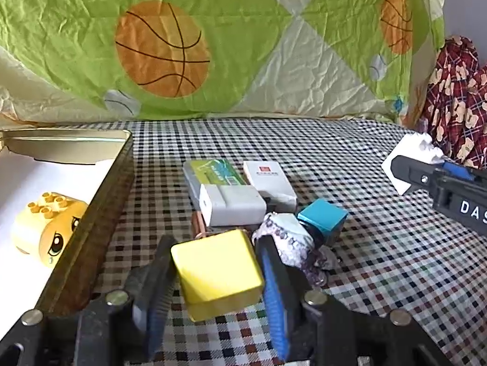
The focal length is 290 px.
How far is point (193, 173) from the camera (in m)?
0.29
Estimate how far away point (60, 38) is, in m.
0.36
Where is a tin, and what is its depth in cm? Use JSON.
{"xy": [112, 187], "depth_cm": 22.6}
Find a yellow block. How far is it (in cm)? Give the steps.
Pixel: (217, 272)
Edges: (180, 285), (257, 264)
Apparent size = √((257 − 180)² + (285 − 264)²) = 80 px
Actual size ≈ 2.9 cm
Distance = focal length × actual size / apparent size = 290 × 2.9 / 80 = 10.5 cm
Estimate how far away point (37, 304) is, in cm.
10.3
